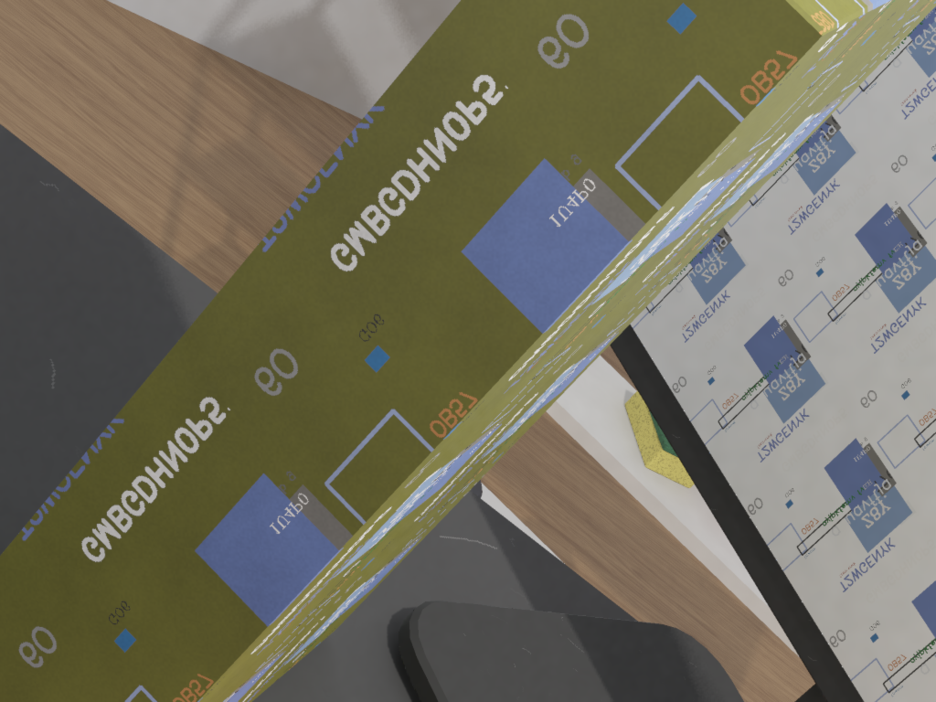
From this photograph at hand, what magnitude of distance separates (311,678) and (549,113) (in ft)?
1.003

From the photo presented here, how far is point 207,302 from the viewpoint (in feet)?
2.543

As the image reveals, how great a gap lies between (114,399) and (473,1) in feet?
1.082

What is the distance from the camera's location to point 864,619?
0.668 m

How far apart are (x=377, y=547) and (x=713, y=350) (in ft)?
0.770

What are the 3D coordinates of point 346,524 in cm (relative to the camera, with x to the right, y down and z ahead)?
(-2.5, 3.5, 43.5)

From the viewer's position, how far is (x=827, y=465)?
0.686 meters

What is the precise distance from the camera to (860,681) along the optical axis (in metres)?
0.665

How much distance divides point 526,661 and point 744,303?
141 mm

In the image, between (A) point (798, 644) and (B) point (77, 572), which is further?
(A) point (798, 644)

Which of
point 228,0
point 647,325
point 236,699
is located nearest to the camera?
point 236,699

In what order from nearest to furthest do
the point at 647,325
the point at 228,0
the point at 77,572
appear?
the point at 77,572
the point at 647,325
the point at 228,0

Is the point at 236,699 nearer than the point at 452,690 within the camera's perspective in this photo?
Yes

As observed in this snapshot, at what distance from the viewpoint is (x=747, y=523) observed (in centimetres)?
70.4

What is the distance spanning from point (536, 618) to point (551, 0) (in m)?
0.387

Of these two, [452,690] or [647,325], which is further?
[647,325]

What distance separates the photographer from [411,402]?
422mm

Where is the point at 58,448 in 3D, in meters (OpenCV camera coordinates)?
(-0.126, 0.030, 0.657)

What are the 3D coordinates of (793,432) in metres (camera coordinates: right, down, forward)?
(0.106, 0.027, 0.697)

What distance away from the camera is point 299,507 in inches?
17.25

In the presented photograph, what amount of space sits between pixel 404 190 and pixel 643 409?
174.2 centimetres

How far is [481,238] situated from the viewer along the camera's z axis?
0.408 m

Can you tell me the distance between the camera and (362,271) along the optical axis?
41.9 cm
